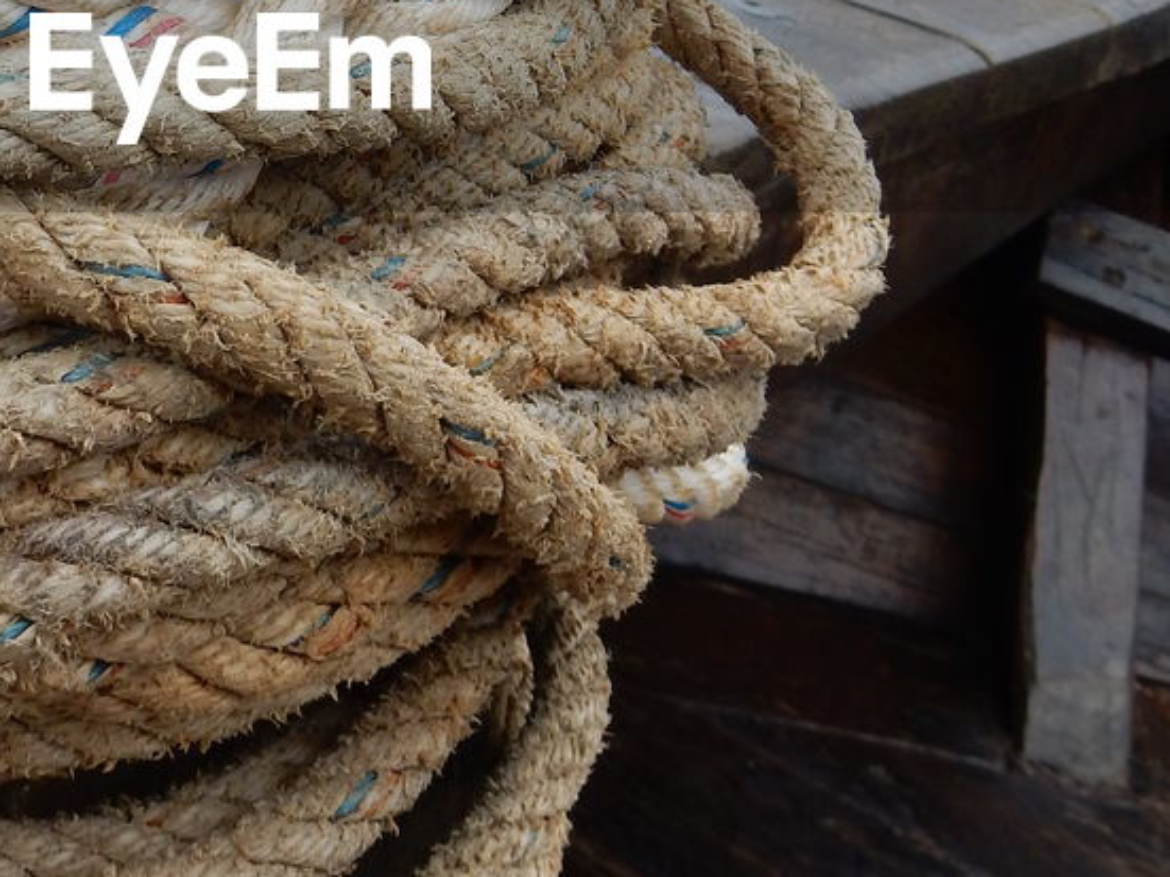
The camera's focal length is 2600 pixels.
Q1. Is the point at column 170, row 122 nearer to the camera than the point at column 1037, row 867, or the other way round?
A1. The point at column 170, row 122 is closer to the camera.

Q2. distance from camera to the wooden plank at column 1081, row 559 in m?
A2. Around 2.24 m.

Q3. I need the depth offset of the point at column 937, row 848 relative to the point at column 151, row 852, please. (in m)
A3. The gap is 0.98 m.

